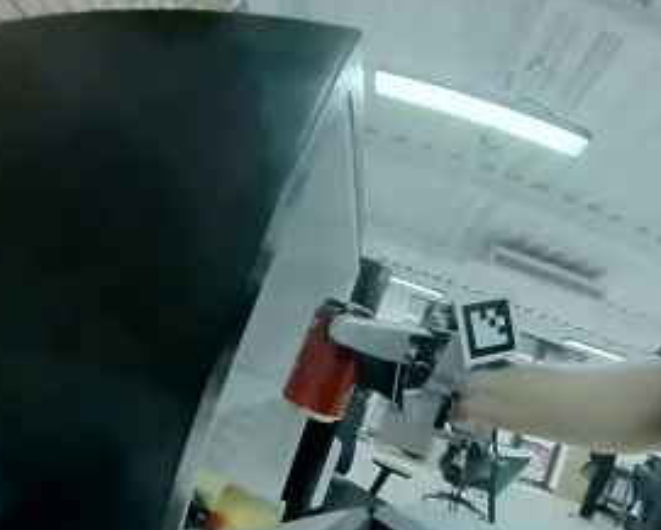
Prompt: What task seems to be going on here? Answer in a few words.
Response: Gripping a red can

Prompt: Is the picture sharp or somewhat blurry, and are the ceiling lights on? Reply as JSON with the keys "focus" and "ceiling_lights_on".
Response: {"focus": "somewhat blurry", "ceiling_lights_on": true}

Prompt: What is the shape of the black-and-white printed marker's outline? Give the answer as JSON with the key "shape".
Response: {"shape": "square"}

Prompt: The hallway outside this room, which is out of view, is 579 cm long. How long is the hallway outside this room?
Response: The hallway outside this room is 579 cm long.

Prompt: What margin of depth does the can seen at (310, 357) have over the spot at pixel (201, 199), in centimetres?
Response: about 19 centimeters

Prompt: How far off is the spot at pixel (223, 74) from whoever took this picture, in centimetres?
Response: about 21 centimeters

